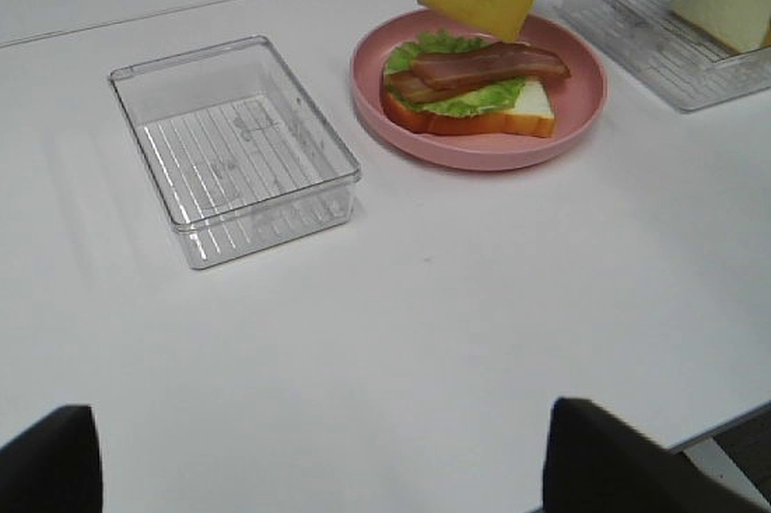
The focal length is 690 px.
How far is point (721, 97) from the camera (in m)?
0.587
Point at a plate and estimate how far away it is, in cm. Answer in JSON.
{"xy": [579, 95], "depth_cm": 57.3}
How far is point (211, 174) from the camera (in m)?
0.536
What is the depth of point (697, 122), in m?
0.577
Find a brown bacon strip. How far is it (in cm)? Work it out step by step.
Pixel: (458, 71)
Opposite edges: (418, 77), (558, 56)
Span in pixels = sqrt((558 - 418)^2 + (77 - 56)^2) = 142 px
Real span ≈ 12.2 cm
Distance = focal length * real span / span in pixels = 690 * 12.2 / 142 = 59.3 cm
